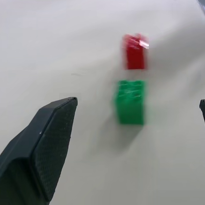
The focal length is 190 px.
At full length, the red cube at x=134, y=51 measures close to 51 millimetres.
The width across the red cube at x=134, y=51 works out to 32 millimetres.
